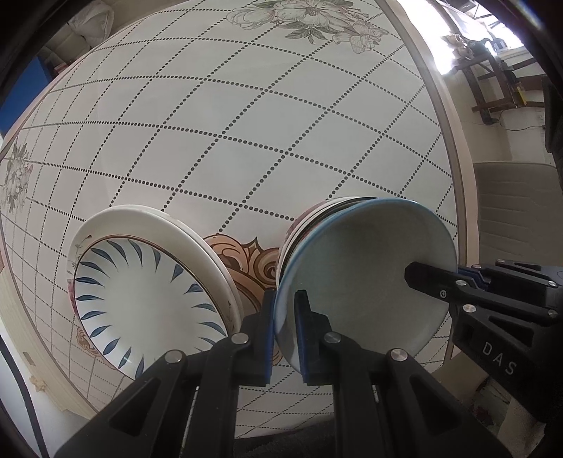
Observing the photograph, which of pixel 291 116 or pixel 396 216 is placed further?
pixel 291 116

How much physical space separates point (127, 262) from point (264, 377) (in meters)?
0.17

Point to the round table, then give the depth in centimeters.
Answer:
(246,123), 17.5 centimeters

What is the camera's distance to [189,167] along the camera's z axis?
0.18 meters

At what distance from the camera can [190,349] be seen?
0.624 ft

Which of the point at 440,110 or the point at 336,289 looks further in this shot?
the point at 440,110

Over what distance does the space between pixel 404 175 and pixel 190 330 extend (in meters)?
0.28

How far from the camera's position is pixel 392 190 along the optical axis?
0.20 meters

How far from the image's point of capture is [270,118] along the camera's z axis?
6.94 inches

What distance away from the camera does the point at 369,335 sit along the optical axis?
14.6cm

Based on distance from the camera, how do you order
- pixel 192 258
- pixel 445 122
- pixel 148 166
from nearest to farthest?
pixel 192 258, pixel 148 166, pixel 445 122

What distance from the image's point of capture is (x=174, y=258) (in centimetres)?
14.5

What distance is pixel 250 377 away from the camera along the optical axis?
0.06 m

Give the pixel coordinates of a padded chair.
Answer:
[517,211]

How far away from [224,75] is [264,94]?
0.05 meters

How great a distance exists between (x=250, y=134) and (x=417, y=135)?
188 mm

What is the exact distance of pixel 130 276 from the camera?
0.551 ft

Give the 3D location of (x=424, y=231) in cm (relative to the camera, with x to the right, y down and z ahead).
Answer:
(9.1, -0.5, 11.6)

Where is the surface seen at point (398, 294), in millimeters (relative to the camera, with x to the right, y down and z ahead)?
(88, 41, 142)
